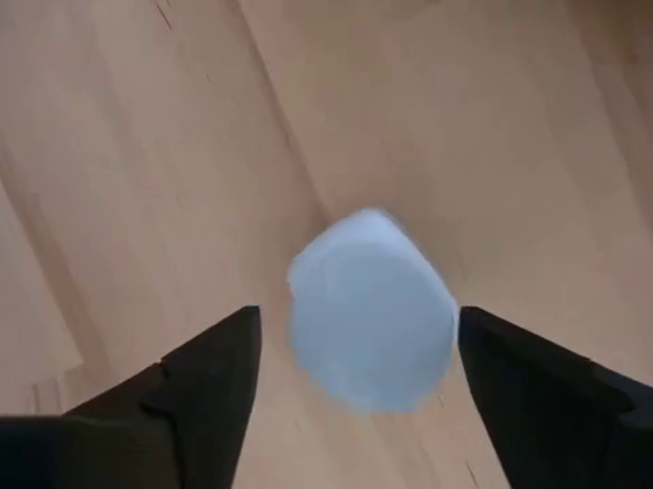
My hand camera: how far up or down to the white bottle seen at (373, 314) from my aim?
0.006 m up relative to the gripper axis.

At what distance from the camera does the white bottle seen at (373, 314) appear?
Roughly 0.101 m.

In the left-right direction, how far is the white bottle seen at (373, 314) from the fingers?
0.001 m to the right to line up with the white bottle seen at (373, 314).

